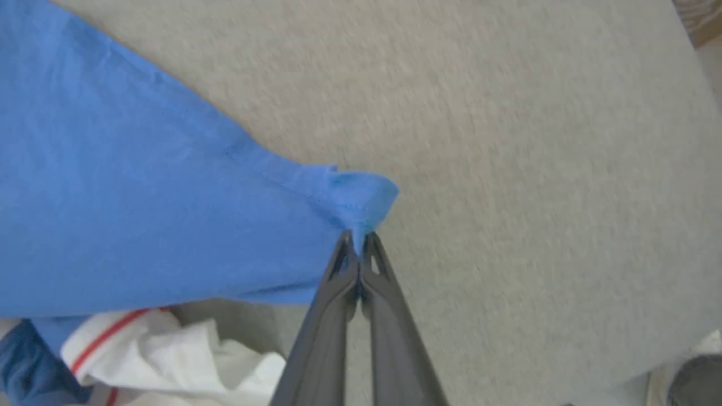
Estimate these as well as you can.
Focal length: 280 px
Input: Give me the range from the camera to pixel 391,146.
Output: 16.4cm.
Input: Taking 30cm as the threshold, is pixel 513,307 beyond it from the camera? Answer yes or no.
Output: No.
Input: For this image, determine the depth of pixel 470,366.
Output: 16.0cm.
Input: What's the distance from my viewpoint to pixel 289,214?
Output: 15.4cm.
